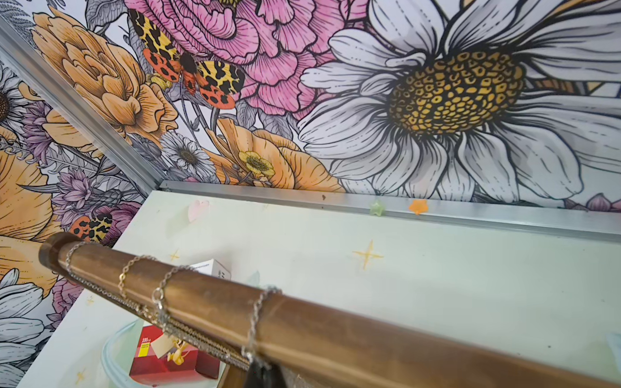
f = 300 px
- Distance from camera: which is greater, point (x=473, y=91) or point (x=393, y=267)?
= point (x=393, y=267)
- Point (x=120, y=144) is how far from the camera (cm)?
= 60.6
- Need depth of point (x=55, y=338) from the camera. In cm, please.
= 48.0
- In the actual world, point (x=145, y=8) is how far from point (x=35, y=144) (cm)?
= 39.7
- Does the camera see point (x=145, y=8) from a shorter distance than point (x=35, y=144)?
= yes
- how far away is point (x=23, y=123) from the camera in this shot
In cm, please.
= 48.2
